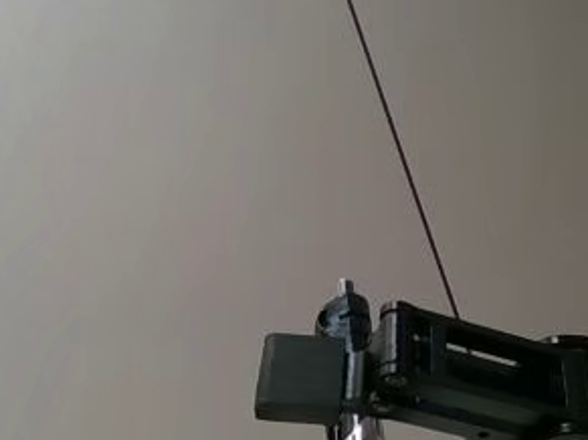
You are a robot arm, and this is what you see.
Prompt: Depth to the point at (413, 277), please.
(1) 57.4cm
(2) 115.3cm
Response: (1)

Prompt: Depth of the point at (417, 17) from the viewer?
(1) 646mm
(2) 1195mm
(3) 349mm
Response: (1)

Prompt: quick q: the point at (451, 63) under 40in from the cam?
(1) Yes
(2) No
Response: (1)

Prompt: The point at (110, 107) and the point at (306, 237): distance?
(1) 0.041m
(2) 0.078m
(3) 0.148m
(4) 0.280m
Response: (3)

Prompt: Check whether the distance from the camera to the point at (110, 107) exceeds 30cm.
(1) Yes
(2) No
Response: (1)

